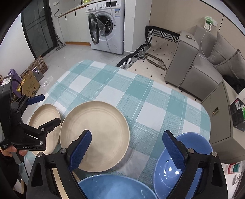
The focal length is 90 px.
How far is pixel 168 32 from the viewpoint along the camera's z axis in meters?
0.991

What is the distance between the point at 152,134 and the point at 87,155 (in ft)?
0.624

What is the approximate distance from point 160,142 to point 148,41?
1604 mm

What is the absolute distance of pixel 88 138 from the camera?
3.97 inches

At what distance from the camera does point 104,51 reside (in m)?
1.289

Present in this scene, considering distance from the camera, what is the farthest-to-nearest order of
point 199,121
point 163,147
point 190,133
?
point 199,121 → point 163,147 → point 190,133

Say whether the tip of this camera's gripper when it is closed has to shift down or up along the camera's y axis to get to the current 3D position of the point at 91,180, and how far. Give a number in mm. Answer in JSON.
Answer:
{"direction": "down", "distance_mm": 104}

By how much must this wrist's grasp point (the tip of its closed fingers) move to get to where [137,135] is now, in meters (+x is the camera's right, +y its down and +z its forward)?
(0.028, 0.044, 0.119)

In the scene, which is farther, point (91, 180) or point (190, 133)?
point (190, 133)

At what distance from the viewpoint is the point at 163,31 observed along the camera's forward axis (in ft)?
3.338

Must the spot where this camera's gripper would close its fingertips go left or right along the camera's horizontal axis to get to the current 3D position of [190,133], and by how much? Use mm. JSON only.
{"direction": "right", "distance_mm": 135}

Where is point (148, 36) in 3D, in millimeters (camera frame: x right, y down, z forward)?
(350, -1140, 1194)

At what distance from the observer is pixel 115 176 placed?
0.125m

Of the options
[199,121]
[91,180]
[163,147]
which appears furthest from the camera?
[199,121]

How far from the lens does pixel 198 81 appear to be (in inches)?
26.15

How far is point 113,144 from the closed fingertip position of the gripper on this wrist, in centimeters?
12.7

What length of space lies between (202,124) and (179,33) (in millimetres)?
1393

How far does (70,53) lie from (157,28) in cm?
158.6

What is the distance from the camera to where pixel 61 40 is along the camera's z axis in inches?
57.98

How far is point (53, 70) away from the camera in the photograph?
1.112 metres

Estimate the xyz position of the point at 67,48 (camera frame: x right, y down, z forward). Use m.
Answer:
(-1.372, -1.320, 1.509)

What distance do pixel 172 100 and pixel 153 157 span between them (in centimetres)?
20.7

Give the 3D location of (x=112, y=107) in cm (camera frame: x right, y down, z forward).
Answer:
(-4.1, 0.5, 26.1)

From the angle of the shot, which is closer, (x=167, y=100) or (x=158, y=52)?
(x=167, y=100)

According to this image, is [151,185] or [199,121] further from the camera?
[199,121]

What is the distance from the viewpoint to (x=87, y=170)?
6.75 inches

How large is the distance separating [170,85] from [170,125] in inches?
32.29
